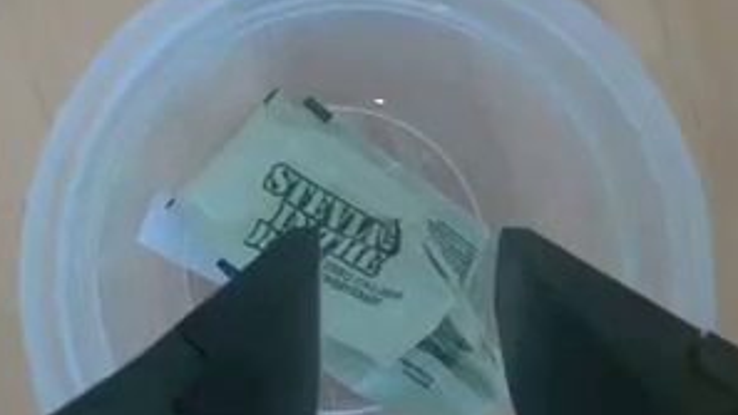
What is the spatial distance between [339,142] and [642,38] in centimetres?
7.8

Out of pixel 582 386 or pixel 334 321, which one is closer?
pixel 582 386

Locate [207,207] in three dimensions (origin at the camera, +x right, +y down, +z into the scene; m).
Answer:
(-0.034, 0.000, 0.166)

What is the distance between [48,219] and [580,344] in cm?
7.7

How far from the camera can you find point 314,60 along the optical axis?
0.508ft

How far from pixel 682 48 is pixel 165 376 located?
160mm

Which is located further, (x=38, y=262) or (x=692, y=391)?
(x=38, y=262)

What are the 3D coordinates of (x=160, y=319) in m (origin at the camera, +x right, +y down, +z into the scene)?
(-0.043, 0.023, 0.164)

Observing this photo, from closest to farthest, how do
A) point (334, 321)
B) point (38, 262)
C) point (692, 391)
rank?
1. point (692, 391)
2. point (38, 262)
3. point (334, 321)

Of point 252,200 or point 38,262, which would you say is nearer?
point 38,262

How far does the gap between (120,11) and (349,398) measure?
95 mm

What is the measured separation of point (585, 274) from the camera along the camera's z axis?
9.1cm

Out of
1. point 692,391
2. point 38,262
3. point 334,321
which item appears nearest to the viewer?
point 692,391

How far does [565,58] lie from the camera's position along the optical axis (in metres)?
0.133

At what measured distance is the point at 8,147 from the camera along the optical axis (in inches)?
6.37

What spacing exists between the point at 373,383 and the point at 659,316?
0.084 metres

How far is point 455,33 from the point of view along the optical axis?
14.1cm

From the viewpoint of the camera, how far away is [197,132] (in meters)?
0.168

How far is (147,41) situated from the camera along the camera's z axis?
12.2 cm

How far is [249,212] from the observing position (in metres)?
0.165

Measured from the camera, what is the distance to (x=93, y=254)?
0.121m

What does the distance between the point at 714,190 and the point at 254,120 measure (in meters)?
0.105

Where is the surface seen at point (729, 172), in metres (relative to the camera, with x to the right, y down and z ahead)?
(0.082, -0.008, 0.187)
